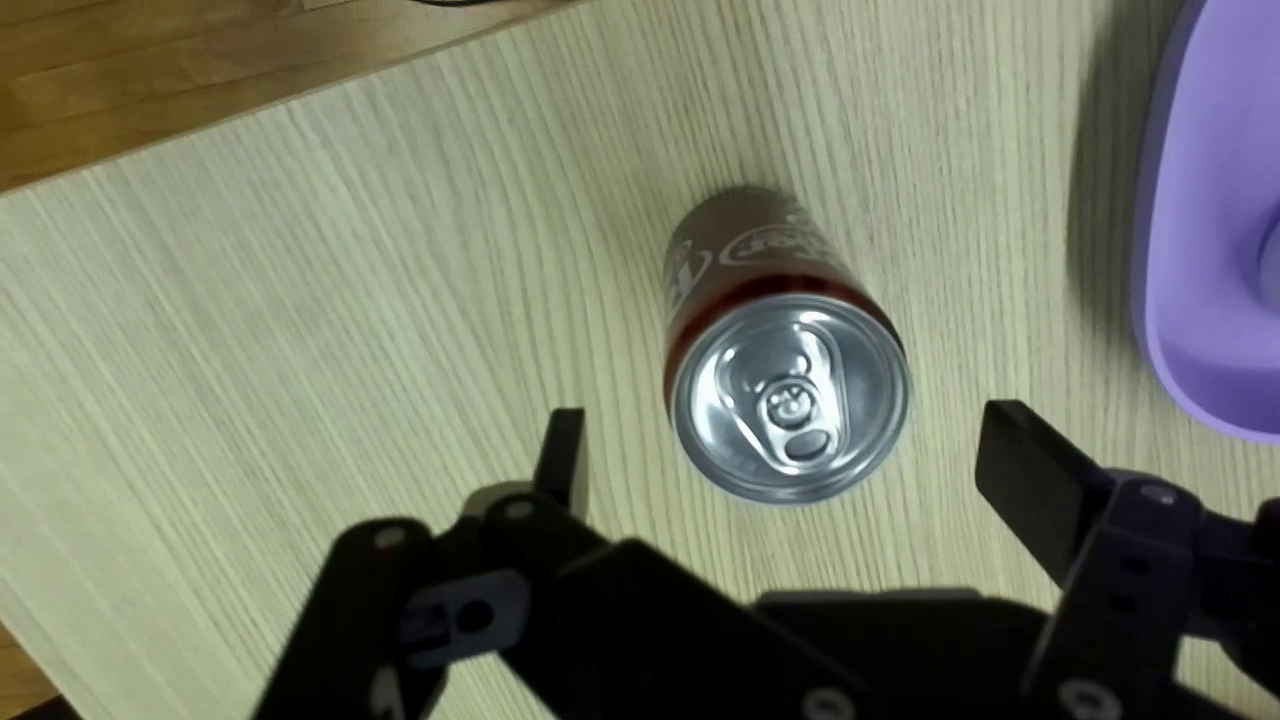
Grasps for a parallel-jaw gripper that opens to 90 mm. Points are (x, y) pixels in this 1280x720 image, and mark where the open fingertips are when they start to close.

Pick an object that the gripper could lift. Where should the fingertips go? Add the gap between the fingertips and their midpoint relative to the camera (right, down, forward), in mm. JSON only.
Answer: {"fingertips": [[632, 395], [917, 302]], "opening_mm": 77, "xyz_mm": [32, 0, 190]}

